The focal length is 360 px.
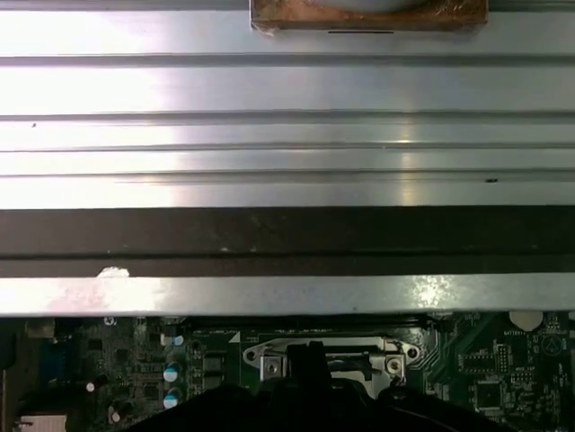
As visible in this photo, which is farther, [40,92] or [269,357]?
[40,92]

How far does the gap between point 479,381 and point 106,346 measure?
21.9 centimetres

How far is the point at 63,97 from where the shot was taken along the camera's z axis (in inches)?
9.34

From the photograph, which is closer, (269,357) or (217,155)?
(269,357)

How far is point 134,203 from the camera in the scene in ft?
0.778

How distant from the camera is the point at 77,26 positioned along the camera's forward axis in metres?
0.237

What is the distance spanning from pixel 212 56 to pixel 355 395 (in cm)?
22.2

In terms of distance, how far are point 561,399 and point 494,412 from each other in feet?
0.132

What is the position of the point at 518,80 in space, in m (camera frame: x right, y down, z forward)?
(0.162, -0.097, 0.245)

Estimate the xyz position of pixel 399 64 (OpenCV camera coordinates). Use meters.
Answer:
(0.078, -0.106, 0.243)

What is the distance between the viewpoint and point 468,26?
23.8 cm

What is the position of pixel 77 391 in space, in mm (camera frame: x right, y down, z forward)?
(-115, 95, 196)

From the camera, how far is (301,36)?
24.0 cm

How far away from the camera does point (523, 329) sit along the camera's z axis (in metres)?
0.205

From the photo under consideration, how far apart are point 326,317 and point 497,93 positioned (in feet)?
0.634

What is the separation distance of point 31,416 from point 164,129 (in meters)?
0.176

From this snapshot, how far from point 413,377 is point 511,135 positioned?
17.6 centimetres

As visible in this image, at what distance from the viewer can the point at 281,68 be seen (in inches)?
9.48

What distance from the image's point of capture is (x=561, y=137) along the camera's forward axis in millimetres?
246

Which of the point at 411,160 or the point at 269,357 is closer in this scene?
the point at 269,357

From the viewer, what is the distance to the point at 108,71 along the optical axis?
0.238 metres
